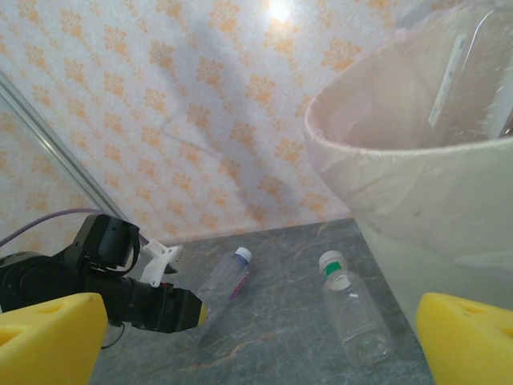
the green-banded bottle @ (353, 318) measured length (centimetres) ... 16.3
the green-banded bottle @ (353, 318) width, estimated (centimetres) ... 5.9
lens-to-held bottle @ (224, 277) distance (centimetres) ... 57.8
